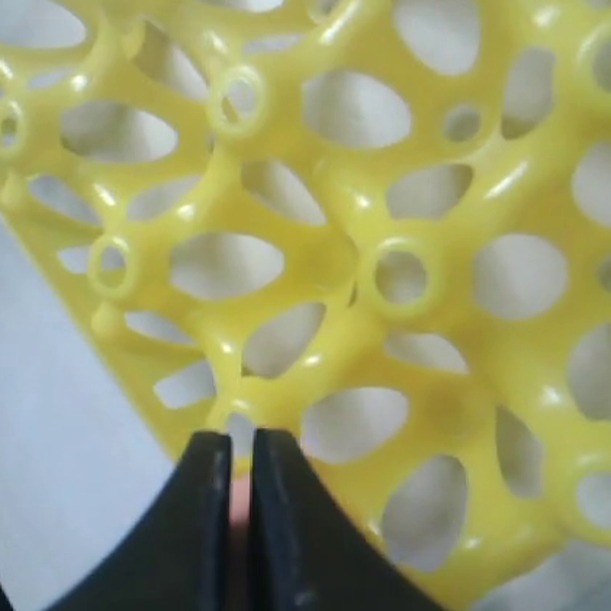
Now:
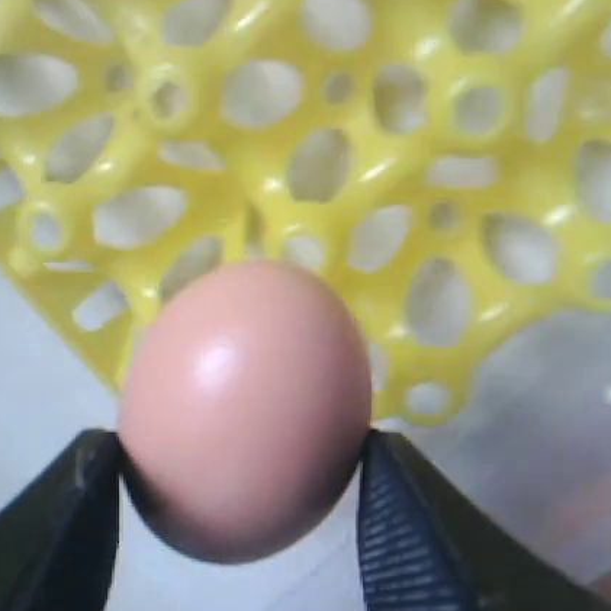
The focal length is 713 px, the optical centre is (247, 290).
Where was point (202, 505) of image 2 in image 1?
moved
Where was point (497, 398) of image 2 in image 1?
out of view
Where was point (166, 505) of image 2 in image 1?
on the gripper
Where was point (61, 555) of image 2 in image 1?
on the gripper
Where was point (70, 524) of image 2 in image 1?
on the gripper
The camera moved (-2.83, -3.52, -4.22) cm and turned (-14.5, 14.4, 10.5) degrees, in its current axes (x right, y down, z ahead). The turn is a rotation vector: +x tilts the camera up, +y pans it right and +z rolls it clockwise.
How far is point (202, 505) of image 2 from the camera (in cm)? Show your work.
Same point in image 1: it moved, so can't triangulate
Estimated depth: about 9.0 cm
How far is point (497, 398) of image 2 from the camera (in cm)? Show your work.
Same point in image 1: out of view, so can't triangulate
Estimated depth: about 21.8 cm
